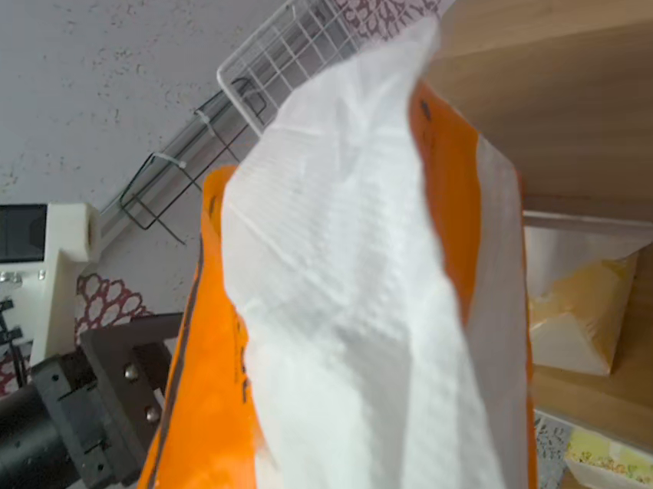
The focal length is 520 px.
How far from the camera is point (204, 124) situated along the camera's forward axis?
732mm

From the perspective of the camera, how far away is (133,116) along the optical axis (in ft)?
2.311

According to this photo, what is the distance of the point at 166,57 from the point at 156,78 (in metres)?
0.032

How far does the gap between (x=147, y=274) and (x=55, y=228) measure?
45.2 centimetres

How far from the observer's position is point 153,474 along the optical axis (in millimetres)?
119

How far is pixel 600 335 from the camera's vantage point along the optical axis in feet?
0.893

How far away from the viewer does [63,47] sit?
25.56 inches

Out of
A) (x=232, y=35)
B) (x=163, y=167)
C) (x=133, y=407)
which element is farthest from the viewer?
(x=232, y=35)

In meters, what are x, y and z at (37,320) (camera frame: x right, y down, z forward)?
(-0.152, 0.037, 0.291)

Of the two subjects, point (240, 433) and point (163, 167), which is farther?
point (163, 167)

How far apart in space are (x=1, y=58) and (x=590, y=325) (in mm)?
661

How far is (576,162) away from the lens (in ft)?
0.585

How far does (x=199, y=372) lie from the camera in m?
0.122

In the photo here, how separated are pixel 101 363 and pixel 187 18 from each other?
0.603 meters

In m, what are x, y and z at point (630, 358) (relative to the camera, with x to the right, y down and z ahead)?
(0.179, 0.062, 0.287)

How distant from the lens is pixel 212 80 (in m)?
0.762

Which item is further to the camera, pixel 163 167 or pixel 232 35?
pixel 232 35

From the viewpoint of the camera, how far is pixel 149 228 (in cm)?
71.5

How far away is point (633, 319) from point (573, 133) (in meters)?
0.171

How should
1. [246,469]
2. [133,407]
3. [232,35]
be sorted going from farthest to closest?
[232,35] → [133,407] → [246,469]

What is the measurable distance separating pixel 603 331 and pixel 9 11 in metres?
0.682

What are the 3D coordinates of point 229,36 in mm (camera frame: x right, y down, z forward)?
(-140, -287, 768)
